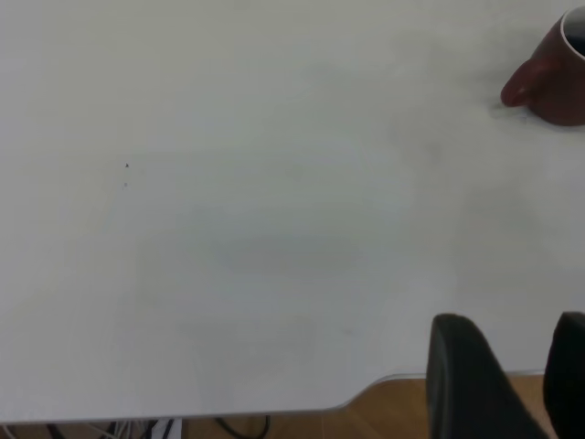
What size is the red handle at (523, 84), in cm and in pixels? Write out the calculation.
Physical span ≈ 5.8 cm
Opposite edges: (506, 104), (548, 58)
Span in pixels = √((548 - 506)² + (104 - 58)²) = 62 px
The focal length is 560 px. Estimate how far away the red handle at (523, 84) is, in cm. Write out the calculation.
Distance from the camera = focal length · physical span / span in pixels = 560 · 5.8 / 62 = 52.4 cm
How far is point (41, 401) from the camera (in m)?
0.457
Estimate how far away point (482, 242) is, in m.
0.521
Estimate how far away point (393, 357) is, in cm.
47.5
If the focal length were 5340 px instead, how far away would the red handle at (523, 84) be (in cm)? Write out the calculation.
Distance from the camera = focal length · physical span / span in pixels = 5340 · 5.8 / 62 = 499.5 cm
